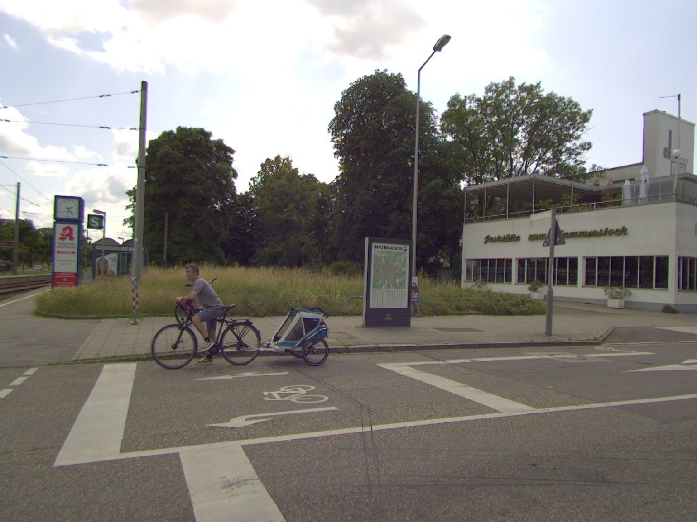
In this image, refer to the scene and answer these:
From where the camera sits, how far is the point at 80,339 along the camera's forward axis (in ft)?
27.5

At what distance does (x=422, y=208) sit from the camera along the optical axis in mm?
33369

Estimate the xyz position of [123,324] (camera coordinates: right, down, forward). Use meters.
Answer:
(-5.20, 1.40, 10.00)

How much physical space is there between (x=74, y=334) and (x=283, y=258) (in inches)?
2051

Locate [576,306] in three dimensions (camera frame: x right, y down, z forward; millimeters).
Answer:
(10233, 1981, 20728)

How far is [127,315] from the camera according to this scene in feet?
36.0

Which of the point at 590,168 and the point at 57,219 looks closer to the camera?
the point at 57,219

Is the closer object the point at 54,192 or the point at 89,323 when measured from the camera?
the point at 89,323

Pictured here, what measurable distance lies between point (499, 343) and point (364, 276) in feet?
12.3

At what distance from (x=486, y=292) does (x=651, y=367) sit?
376 inches

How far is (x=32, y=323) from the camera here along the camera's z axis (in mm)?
9638

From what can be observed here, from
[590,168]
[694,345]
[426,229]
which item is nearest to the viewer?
[694,345]

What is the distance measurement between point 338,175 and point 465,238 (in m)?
12.4

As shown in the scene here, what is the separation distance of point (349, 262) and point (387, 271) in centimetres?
3274

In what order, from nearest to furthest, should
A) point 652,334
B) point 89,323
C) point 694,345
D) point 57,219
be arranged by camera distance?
1. point 89,323
2. point 694,345
3. point 652,334
4. point 57,219

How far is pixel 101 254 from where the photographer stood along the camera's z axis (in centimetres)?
2568

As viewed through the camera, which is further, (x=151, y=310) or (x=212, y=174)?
(x=212, y=174)

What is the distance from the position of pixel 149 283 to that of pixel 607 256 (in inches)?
869

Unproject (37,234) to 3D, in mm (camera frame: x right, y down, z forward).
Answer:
(-53635, -4442, 73981)

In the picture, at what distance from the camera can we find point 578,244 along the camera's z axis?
2497cm

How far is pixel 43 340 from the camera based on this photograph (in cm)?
815

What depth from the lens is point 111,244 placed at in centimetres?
2626

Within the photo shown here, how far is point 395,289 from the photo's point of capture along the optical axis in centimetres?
1250
